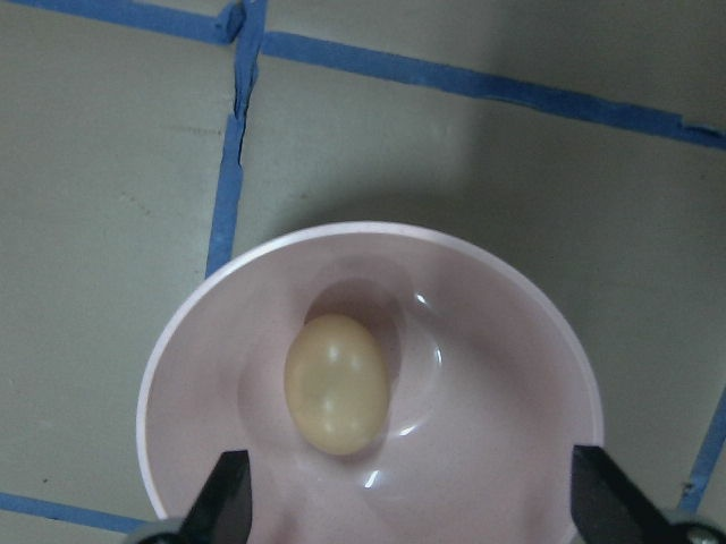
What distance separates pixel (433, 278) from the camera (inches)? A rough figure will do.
About 8in.
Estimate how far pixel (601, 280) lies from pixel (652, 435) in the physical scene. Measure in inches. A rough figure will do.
About 3in.
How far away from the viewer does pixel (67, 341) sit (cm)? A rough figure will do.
About 24cm.
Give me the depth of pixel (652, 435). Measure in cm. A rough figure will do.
About 24cm.
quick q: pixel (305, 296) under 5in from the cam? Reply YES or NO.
NO.
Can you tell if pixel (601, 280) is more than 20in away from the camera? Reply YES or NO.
NO.
